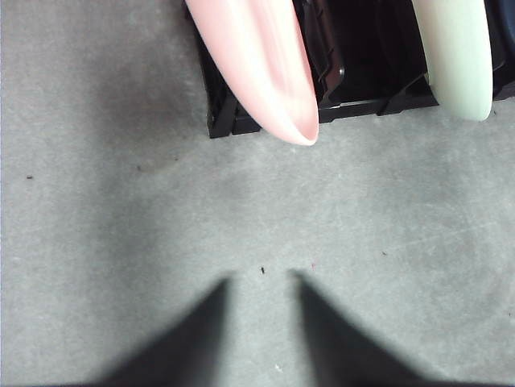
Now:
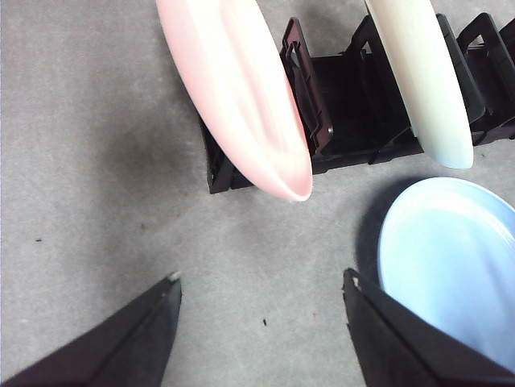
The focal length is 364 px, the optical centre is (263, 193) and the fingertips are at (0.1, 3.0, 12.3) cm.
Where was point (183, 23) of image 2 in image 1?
out of view
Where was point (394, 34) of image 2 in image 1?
out of view
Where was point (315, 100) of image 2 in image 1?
[327, 37]
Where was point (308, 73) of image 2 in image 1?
[320, 8]
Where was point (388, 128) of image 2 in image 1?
[400, 76]
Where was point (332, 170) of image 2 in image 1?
[339, 120]
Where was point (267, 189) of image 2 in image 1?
[274, 131]
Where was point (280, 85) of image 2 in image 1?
[288, 22]
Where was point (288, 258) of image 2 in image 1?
[288, 208]
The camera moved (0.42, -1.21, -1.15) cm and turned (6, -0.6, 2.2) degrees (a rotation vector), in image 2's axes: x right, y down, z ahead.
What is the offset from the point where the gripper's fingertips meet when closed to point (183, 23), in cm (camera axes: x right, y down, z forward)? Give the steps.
In image 1: out of view, so can't triangulate
Depth ≈ 15.6 cm
Right of the camera = (x - centre x) × depth / focal length = (183 - 263) × 15.6 / 364 = -3.4 cm
Down from the camera = (y - centre y) × depth / focal length = (23 - 193) × 15.6 / 364 = -7.3 cm
From the fingertips = (right, down, depth) - fingertips = (-3.4, -7.3, 15.6) - (0.1, 3.0, 12.3) = (-3.5, -10.3, 3.3) cm
If I closed now, would that point be between the fingertips? no
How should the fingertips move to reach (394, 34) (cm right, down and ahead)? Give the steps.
In image 1: out of view, so can't triangulate
Depth ≈ 23.1 cm
Right of the camera = (x - centre x) × depth / focal length = (394 - 263) × 23.1 / 364 = 8.3 cm
Down from the camera = (y - centre y) × depth / focal length = (34 - 193) × 23.1 / 364 = -10.1 cm
From the fingertips = (right, down, depth) - fingertips = (8.3, -10.1, 23.1) - (0.1, 3.0, 12.3) = (8.2, -13.1, 10.8) cm
If I closed now, would that point be between the fingertips? no
